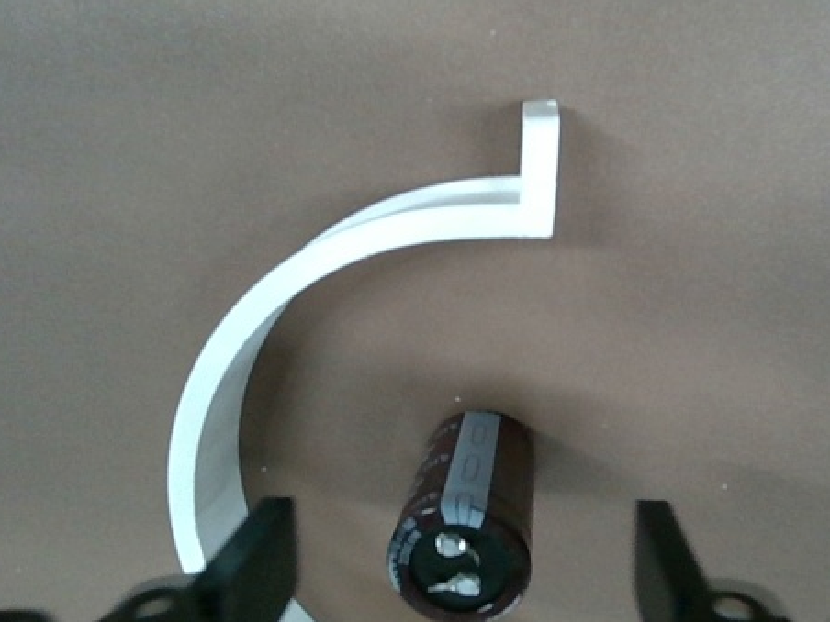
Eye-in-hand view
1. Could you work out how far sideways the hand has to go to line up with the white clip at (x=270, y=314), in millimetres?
left 42
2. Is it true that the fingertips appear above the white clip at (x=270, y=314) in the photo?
no
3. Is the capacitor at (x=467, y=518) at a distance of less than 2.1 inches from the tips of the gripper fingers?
yes
